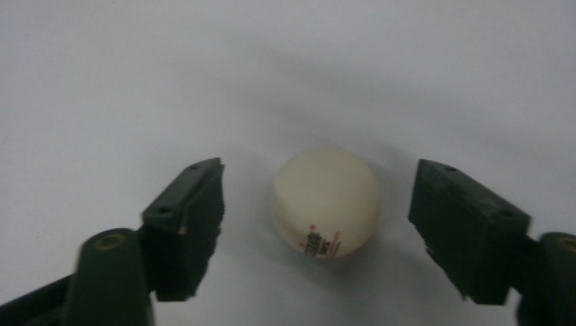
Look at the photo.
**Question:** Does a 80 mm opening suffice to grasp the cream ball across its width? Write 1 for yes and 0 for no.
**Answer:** 1

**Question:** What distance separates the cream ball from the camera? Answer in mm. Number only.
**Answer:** 92

